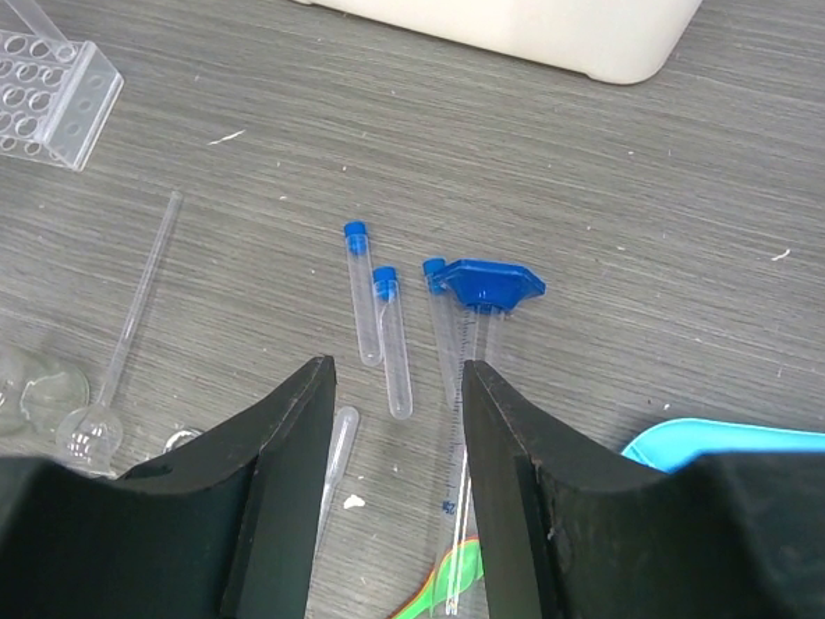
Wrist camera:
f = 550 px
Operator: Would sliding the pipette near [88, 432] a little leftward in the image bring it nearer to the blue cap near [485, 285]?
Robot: no
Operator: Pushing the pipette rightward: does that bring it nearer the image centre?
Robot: yes
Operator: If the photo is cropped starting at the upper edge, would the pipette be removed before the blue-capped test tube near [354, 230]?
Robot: no
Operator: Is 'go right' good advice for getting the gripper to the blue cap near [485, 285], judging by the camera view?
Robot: yes
